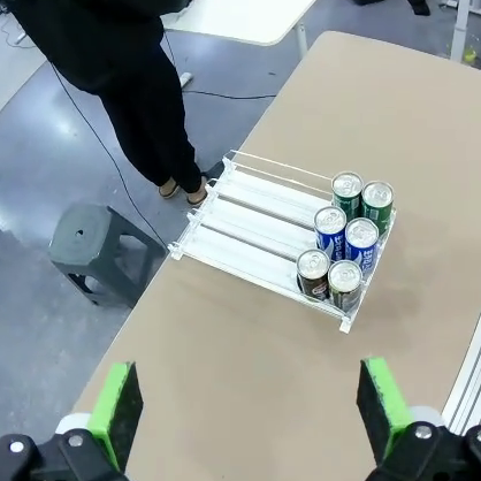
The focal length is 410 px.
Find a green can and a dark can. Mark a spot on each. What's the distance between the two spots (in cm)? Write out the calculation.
Green can: at (378, 196), depth ≈ 64.0 cm
Dark can: at (313, 264), depth ≈ 63.2 cm
Difference in the image plane ≈ 15.2 cm
Depth difference = 64.0 − 63.2 = 0.8 cm
Total distance = √(difference in the image plane² + depth difference²) = √(15.2² + 0.8²) = 15.2 cm
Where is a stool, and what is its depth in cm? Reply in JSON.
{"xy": [83, 247], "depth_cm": 147.4}
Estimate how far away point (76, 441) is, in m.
0.094
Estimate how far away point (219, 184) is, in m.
0.883
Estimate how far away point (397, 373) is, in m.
0.645
